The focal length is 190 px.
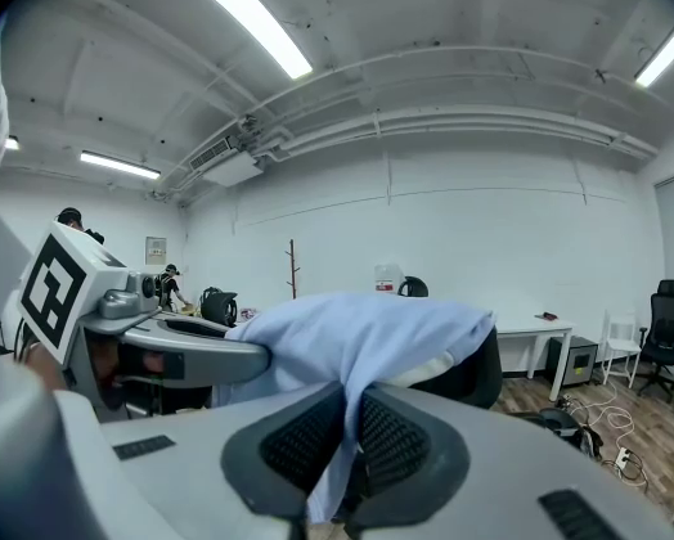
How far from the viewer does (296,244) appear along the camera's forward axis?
97.51 inches

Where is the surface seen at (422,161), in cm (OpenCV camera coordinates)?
(93.7, -124.0, 191.4)

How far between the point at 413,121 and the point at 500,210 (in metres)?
1.255

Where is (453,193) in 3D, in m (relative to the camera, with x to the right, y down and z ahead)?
(1.213, -0.830, 1.779)

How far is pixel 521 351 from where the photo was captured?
4.476 feet

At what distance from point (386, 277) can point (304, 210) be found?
1372mm

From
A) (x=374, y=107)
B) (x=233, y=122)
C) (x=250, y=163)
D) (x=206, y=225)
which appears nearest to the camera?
(x=233, y=122)

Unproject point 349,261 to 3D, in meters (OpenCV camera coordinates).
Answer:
(0.137, -0.095, 2.196)

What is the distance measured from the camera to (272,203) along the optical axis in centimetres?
267.6

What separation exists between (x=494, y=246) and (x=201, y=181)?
4554 mm

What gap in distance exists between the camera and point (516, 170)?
4.888 ft

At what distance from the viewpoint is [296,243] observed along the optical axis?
8.140ft

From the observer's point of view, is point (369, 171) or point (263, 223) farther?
point (263, 223)

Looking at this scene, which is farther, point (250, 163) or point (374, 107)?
point (250, 163)

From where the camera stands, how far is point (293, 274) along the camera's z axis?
233.4 centimetres

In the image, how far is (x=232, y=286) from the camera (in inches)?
114.99

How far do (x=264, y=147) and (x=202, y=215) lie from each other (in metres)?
2.228

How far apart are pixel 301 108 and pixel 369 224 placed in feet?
5.100

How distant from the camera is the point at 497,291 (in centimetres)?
156.8

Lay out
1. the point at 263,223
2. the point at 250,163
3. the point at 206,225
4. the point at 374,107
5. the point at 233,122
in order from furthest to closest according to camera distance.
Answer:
the point at 206,225
the point at 263,223
the point at 250,163
the point at 374,107
the point at 233,122

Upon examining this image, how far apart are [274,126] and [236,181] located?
3.629 feet

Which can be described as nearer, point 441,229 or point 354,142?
point 441,229

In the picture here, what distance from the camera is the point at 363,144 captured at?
2.188m
